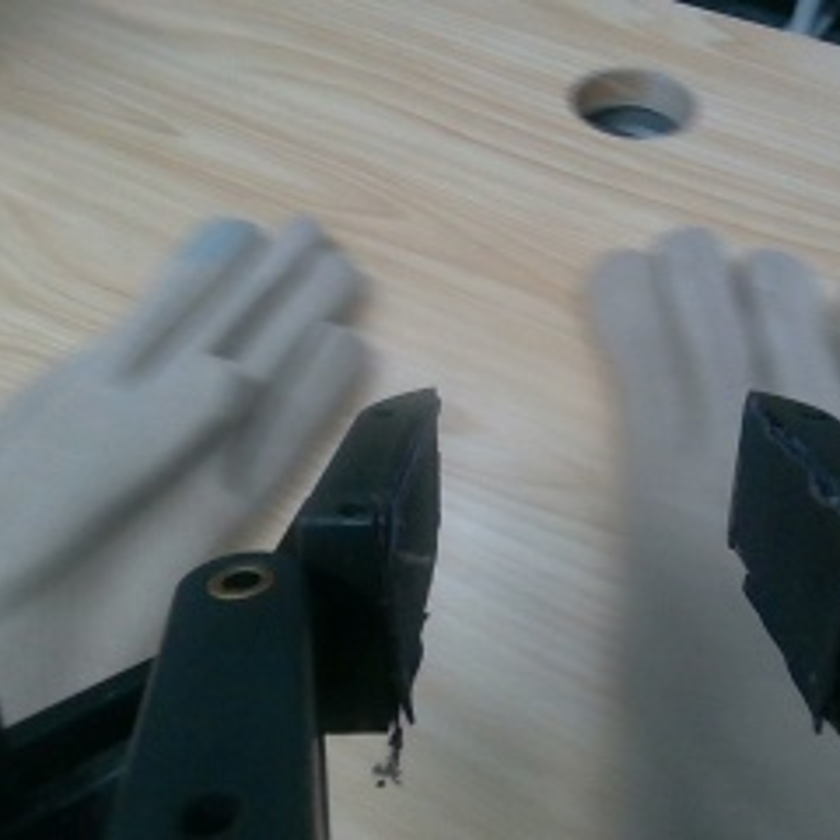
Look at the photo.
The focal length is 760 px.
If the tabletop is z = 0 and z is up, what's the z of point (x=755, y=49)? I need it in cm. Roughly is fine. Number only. 0
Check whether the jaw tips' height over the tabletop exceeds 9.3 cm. no
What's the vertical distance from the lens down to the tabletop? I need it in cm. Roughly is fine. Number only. 17
